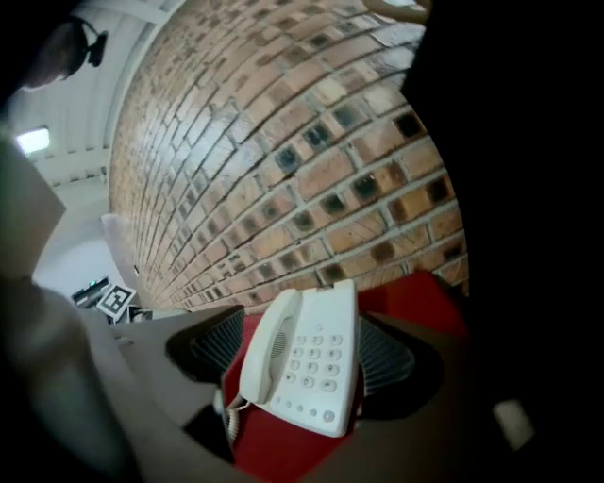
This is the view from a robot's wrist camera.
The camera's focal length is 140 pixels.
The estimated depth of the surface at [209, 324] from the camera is 2.1 in.
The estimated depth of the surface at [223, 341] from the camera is 2.3 in.
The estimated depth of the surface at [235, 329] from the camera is 2.8 in.
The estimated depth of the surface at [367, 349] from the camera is 2.8 in.
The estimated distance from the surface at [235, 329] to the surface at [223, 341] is 0.5 in.
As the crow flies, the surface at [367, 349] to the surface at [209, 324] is 3.5 in.
